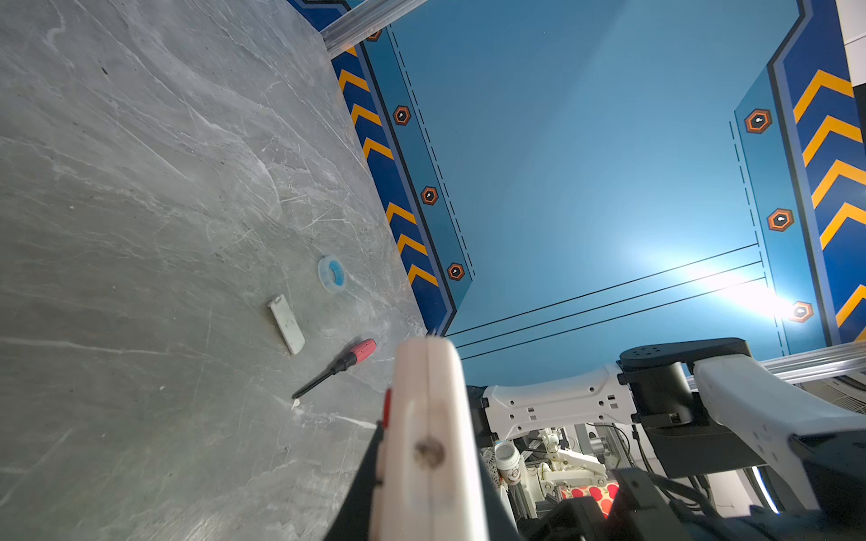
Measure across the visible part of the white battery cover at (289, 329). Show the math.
True size ≈ 6.3 cm
Opposite edges: (274, 298), (300, 351)
Size in the image = √((300 − 274)² + (351 − 298)²) = 59 px
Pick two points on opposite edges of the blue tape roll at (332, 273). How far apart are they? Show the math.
True size ≈ 5.1 cm
Opposite edges: (327, 256), (335, 292)
Size in the image = √((335 − 327)² + (292 − 256)²) = 37 px
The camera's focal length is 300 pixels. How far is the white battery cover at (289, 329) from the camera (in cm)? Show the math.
Distance from the camera = focal length × true size / size in the image = 300 × 6.3 / 59 = 32.0 cm
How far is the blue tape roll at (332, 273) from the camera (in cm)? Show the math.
Distance from the camera = focal length × true size / size in the image = 300 × 5.1 / 37 = 41.4 cm
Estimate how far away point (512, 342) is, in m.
0.804
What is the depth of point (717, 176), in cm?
64.2
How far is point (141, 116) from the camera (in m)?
0.253
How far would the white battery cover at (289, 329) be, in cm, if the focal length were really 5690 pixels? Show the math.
Distance from the camera = focal length × true size / size in the image = 5690 × 6.3 / 59 = 607.6 cm
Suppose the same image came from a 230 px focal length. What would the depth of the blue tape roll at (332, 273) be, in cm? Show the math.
Distance from the camera = focal length × true size / size in the image = 230 × 5.1 / 37 = 31.7 cm
